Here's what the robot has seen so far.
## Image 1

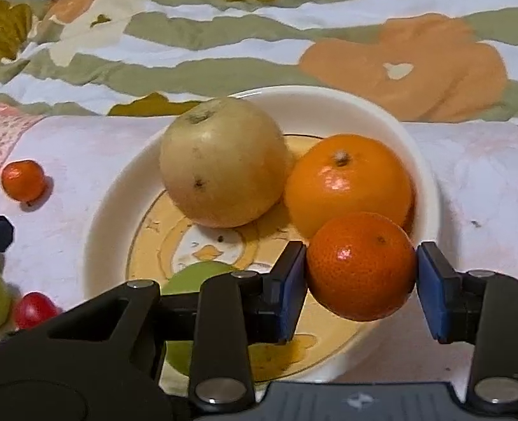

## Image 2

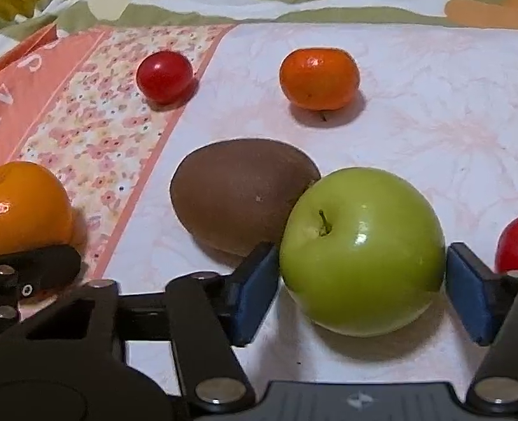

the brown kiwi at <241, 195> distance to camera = 17.3 centimetres
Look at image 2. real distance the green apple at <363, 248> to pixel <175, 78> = 17.9 centimetres
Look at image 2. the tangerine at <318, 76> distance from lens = 21.6 centimetres
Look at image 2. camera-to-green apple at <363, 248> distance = 11.9 centimetres
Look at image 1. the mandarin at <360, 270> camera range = 12.3 centimetres
